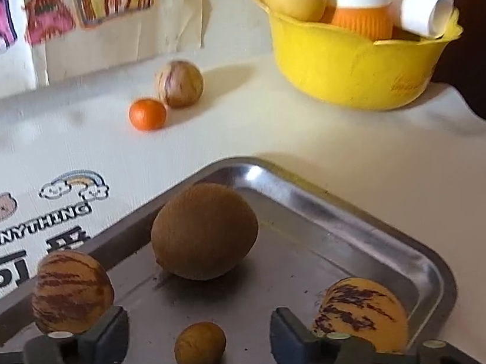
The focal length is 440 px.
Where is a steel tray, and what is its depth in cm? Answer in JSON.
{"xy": [316, 240], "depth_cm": 29.7}
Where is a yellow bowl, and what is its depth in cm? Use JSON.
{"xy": [329, 62], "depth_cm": 36.6}
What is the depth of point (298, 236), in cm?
30.1
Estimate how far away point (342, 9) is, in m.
0.361
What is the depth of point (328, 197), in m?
0.310
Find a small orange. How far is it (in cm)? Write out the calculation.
Pixel: (146, 113)
Edges: (129, 114), (166, 114)
Span in the image = 166 − 129 = 37 px
True span ≈ 3.5 cm
Depth = focal length × true span ÷ span in the image = 440 × 3.5 ÷ 37 = 41.6 cm
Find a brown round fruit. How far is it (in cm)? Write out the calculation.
Pixel: (75, 293)
Edges: (34, 291), (114, 293)
Span in the image = √((114 − 34)² + (293 − 291)²) = 80 px
True span ≈ 4.4 cm
Depth = focal length × true span ÷ span in the image = 440 × 4.4 ÷ 80 = 24.2 cm
